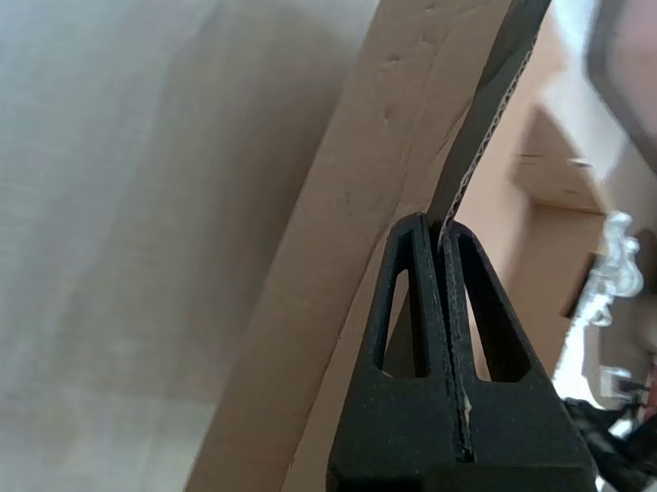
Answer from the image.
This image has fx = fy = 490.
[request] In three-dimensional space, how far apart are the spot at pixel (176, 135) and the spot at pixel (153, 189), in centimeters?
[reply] 3.6 cm.
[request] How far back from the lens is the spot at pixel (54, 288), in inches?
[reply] 12.2 in.
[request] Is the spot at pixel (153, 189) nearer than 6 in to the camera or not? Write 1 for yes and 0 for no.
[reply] 0
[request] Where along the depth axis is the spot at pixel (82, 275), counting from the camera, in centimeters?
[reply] 31.7 cm.
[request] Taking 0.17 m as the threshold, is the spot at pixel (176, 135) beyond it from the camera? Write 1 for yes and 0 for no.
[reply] 1
